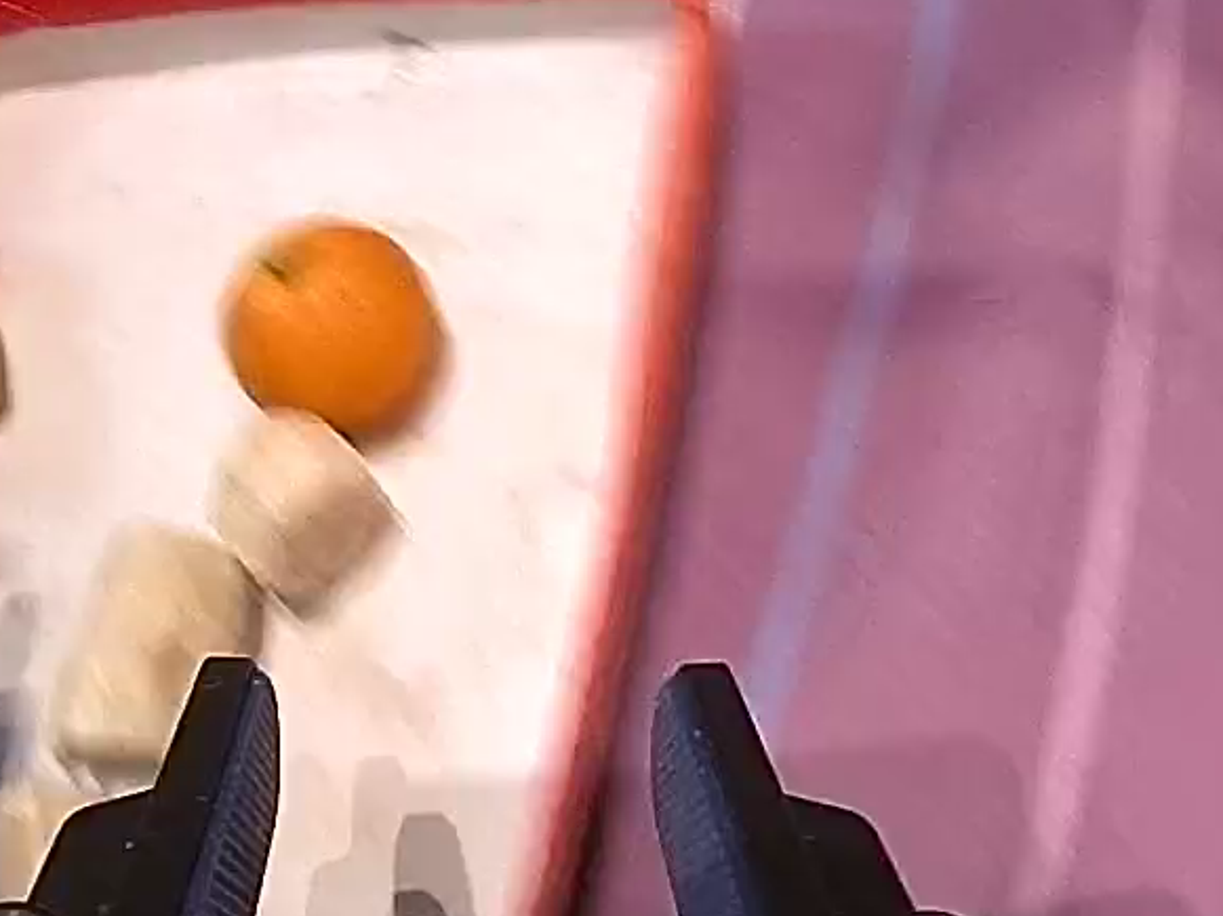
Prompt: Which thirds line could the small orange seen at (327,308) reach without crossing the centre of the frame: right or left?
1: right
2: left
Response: 2

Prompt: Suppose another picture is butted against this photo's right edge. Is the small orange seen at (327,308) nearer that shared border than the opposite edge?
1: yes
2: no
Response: 2

